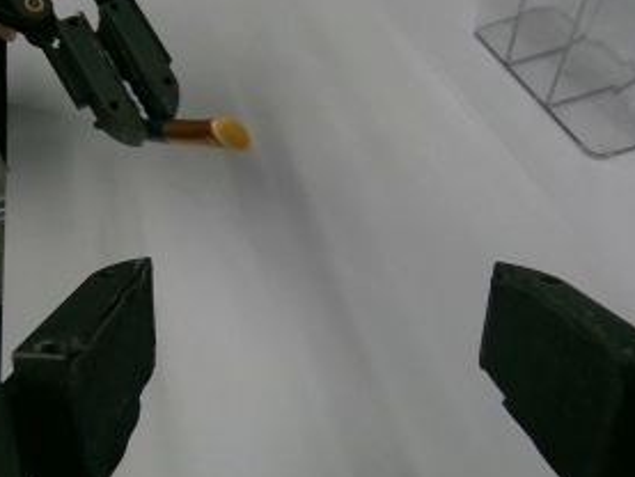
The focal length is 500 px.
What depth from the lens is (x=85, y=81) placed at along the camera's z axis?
0.147 m

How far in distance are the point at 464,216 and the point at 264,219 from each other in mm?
99

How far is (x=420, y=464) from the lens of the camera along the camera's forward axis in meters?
0.185

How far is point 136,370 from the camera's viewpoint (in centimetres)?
8.4

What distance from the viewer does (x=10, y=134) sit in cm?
32.0

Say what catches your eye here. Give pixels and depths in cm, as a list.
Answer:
- brush (205, 129): 12.5 cm
- white table (333, 228): 25.3 cm

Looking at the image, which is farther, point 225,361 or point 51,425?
point 225,361

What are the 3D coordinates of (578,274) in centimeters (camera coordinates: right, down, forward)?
(11.3, 1.6, 22.7)

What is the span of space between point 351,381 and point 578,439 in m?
0.133

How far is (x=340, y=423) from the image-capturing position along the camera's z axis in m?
0.196

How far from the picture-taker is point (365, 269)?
0.238 metres

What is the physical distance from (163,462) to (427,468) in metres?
0.102

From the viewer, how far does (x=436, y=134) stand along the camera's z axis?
28.6 centimetres

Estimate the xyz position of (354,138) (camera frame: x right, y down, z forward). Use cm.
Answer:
(2.0, -5.7, 29.0)

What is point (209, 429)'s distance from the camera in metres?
0.198

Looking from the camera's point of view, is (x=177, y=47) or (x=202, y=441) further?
(x=177, y=47)

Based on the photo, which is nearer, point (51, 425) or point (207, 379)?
point (51, 425)

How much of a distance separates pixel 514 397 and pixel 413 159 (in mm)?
196
